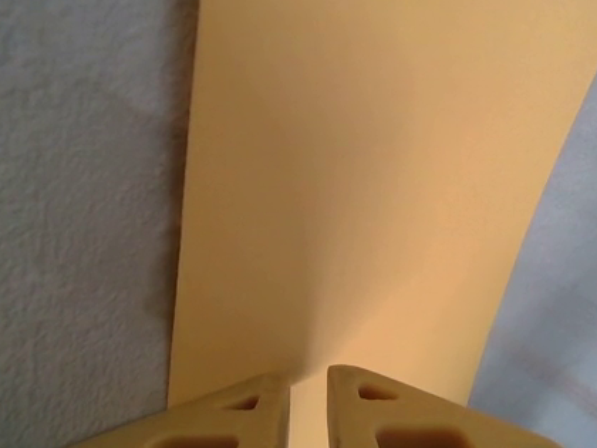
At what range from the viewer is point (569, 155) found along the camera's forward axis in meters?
0.134

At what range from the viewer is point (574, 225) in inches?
6.40

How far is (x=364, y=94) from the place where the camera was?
7.4 cm

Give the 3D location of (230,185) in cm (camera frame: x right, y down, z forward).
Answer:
(-0.8, -0.5, 6.6)

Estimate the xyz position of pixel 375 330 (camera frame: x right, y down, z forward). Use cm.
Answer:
(1.5, 2.0, 10.9)

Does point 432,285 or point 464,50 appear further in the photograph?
point 432,285

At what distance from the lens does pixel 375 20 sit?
0.068m

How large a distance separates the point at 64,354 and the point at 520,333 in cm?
15.0

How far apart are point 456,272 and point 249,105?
0.251ft

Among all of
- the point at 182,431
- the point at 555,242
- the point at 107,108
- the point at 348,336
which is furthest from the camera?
the point at 555,242

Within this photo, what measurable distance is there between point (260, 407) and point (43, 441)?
0.090ft

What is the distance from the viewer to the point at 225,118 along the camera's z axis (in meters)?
0.060

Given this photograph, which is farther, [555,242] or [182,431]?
[555,242]

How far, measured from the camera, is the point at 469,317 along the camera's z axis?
0.140 meters

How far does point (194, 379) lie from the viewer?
0.078 metres

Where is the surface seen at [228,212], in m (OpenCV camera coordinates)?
(-0.009, -0.001, 0.067)

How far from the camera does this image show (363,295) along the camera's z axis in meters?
0.099

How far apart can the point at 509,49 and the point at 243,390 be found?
0.231 ft

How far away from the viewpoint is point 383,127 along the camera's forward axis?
80 millimetres

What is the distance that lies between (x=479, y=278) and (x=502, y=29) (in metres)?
0.064

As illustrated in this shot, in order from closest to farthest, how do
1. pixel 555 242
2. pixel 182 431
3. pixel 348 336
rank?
pixel 182 431 < pixel 348 336 < pixel 555 242

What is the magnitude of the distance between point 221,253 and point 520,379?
0.167m

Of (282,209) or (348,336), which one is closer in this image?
(282,209)
